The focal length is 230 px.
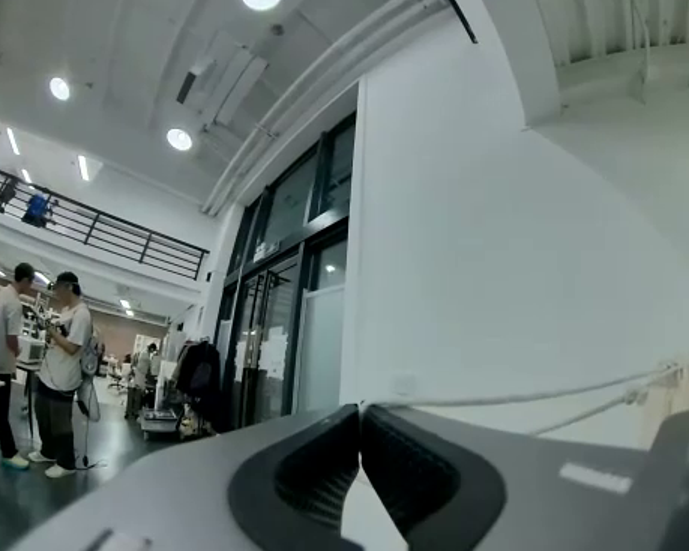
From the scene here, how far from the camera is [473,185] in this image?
103.9cm

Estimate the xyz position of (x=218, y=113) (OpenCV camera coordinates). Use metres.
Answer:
(-2.742, -3.530, 4.084)

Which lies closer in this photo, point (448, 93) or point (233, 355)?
point (448, 93)

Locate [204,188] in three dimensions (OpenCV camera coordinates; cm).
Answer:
(-393.2, -249.1, 577.1)

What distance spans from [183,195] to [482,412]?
297.46 inches

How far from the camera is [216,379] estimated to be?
3084 mm

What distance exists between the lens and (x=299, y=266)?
2502 millimetres

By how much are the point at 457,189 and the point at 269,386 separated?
101.64 inches

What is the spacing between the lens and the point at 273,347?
2.534 meters

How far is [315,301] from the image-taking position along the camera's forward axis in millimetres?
2293

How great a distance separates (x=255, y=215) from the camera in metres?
4.700

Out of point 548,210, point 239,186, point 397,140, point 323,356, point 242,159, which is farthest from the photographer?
point 239,186

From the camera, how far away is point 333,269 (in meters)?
2.354

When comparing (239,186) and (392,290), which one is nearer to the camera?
(392,290)

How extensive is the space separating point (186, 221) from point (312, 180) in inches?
178.49

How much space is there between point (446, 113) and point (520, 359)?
1.627 metres

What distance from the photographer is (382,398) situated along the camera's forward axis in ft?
3.260
